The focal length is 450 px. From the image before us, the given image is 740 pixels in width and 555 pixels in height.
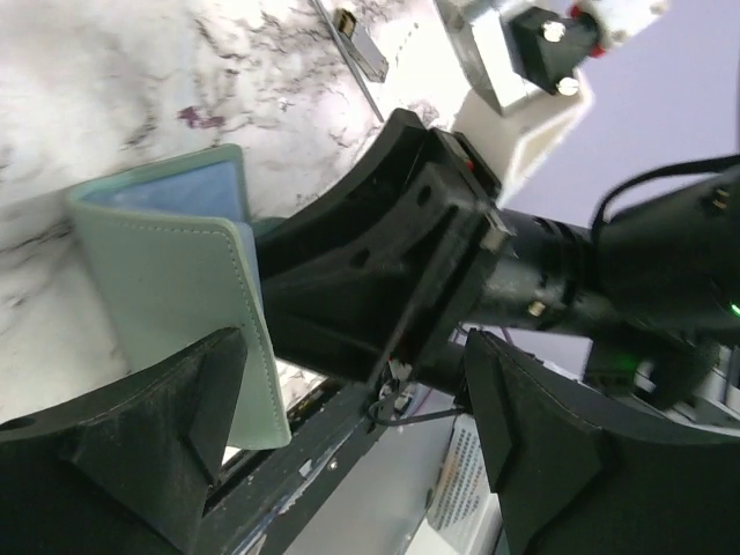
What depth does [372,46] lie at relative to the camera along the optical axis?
284 mm

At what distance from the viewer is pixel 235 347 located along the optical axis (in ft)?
0.458

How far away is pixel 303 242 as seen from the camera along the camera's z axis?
0.202 m

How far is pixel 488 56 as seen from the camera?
5.72 inches

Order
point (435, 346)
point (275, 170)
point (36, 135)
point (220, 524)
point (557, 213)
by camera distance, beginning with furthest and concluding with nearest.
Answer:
point (557, 213)
point (220, 524)
point (275, 170)
point (435, 346)
point (36, 135)

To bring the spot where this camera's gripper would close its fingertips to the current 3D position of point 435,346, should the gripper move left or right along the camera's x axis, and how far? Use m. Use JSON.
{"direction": "right", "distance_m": 0.032}

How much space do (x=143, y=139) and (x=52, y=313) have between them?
75mm

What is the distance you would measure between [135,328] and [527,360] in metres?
0.147

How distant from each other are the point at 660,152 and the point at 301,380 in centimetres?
59.5

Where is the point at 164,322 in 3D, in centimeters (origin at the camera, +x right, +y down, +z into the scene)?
(-7.6, 1.4, 16.4)

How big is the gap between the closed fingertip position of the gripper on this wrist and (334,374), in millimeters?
53

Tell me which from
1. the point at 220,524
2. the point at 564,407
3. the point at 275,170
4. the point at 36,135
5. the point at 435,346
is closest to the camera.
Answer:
the point at 564,407

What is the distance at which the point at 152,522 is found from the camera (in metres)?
0.087

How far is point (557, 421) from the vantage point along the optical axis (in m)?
0.078

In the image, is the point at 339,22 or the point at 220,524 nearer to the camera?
the point at 339,22

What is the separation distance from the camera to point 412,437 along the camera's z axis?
0.685 metres

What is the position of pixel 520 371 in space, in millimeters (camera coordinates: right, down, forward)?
(33, 20, 102)

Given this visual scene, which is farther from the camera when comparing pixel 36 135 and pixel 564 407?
pixel 36 135

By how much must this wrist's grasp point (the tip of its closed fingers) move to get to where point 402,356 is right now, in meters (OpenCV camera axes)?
(0.019, 0.013, 0.050)

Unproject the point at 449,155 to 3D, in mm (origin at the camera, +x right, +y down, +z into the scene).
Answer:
(27, -47, 165)

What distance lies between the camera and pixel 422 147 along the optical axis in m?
0.185

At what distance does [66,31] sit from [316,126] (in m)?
0.144

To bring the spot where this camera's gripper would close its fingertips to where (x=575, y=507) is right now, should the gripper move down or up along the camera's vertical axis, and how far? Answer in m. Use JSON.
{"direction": "down", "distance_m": 0.017}

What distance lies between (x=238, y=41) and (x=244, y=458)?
0.257 meters

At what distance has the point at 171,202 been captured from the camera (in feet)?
0.642

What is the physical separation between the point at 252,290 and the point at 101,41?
103mm

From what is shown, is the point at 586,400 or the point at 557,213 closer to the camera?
the point at 586,400
